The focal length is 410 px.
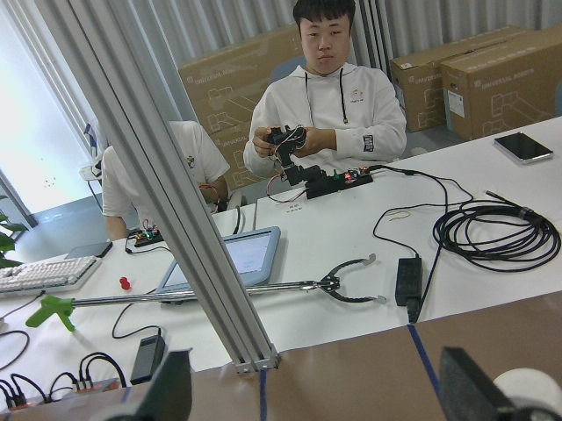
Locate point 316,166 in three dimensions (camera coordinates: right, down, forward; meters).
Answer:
(0.099, -0.130, 1.196)

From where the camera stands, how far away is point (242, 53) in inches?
107.78

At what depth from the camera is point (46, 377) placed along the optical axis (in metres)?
0.879

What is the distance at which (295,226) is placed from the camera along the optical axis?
1097 millimetres

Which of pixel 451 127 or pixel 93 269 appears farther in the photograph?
pixel 451 127

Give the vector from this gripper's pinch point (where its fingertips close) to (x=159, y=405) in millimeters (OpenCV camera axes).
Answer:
(-45, -5, -50)

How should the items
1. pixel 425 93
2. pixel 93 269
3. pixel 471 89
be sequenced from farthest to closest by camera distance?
pixel 425 93 → pixel 471 89 → pixel 93 269

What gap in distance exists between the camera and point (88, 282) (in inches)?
46.04

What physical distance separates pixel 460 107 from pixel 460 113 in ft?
0.145

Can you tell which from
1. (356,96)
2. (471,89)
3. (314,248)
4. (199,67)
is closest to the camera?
(314,248)

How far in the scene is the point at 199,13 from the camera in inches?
118.16

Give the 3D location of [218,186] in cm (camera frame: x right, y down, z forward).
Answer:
(-25.3, -9.5, 159.9)

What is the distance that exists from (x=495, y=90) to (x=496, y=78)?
0.074 meters

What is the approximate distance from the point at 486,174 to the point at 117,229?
1.276 m

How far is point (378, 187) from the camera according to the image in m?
1.140

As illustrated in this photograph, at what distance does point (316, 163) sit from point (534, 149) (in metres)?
0.647

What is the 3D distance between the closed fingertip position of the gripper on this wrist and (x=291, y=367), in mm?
502

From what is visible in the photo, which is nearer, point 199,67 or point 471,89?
point 471,89

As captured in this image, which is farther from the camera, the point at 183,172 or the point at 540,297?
the point at 540,297

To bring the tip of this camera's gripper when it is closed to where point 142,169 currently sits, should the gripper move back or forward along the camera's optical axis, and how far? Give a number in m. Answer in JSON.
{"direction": "forward", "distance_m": 0.300}

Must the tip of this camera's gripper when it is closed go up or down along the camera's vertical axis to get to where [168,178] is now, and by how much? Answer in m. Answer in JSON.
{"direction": "up", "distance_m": 0.094}

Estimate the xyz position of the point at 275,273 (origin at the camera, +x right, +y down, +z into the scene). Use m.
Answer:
(-0.018, 0.147, 0.958)

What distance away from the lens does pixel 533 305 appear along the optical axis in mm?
591

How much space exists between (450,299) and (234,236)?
1.844ft

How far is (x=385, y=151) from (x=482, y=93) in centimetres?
148.4

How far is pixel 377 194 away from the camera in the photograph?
1.114m

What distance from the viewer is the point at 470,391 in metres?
0.120
